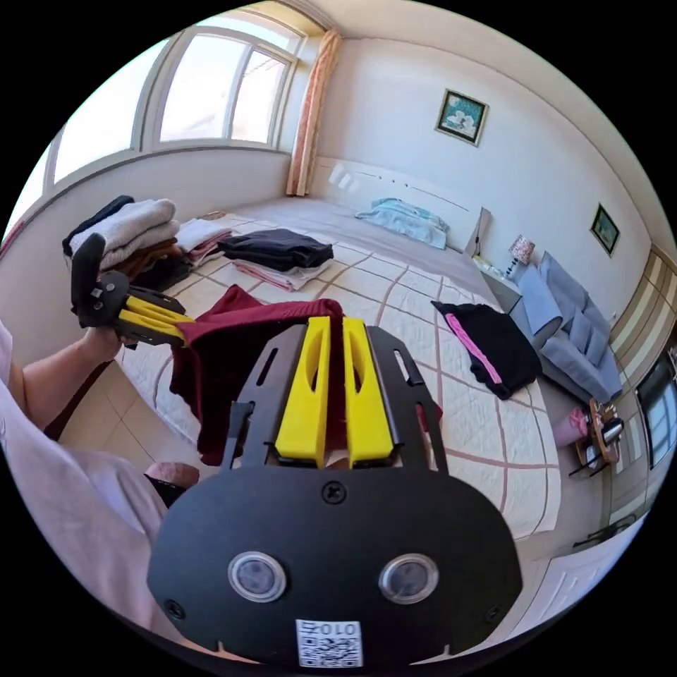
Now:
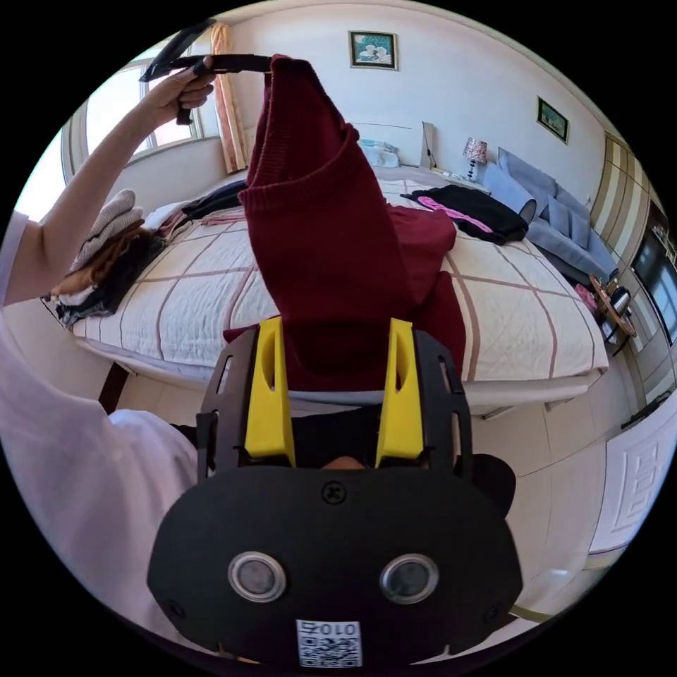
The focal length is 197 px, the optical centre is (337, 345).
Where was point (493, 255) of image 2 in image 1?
[488, 415]
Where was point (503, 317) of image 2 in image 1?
hidden
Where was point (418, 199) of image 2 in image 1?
[446, 315]
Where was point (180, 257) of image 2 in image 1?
[197, 304]
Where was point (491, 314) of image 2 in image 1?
hidden
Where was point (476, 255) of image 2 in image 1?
[470, 416]
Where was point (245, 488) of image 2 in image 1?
on the gripper
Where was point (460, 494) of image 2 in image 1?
on the gripper
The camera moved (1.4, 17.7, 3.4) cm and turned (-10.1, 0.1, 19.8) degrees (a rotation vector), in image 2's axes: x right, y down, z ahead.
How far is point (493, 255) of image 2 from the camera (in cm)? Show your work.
In image 1: (488, 415)
Lens distortion: too large to triangulate
Estimated depth ≈ 34.5 cm
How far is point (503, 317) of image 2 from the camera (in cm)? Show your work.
In image 1: hidden, so can't triangulate
Estimated depth ≈ 24.3 cm
